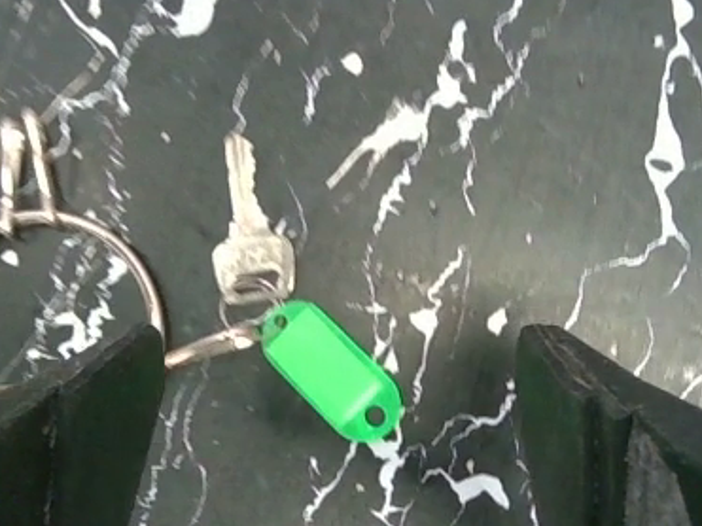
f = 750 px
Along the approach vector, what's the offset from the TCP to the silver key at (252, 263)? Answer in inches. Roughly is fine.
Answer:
2 in
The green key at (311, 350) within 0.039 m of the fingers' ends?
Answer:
No
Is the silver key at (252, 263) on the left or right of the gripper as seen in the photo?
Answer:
Left
